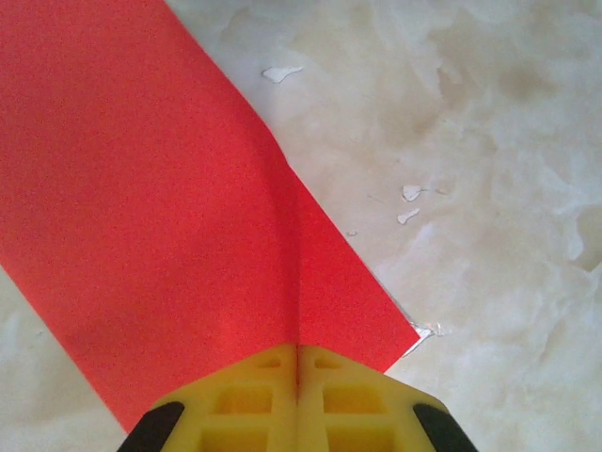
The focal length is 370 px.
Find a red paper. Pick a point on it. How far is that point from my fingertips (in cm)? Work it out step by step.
Where the fingertips would meet: at (297, 364), depth ≈ 9.4 cm
Red paper: at (166, 242), depth ≈ 12.9 cm
Forward = object depth - fingertip depth = 12.9 - 9.4 = 3.5 cm
Right of the fingertips ≈ -4.6 cm
Down from the fingertips ≈ -3.0 cm
Straight-line distance = √(forward² + right² + down²) = √(3.5² + (-4.6)² + (-3.0)²) = 6.5 cm
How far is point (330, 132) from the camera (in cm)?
14.9
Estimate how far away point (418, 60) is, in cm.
16.4
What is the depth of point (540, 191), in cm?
16.7
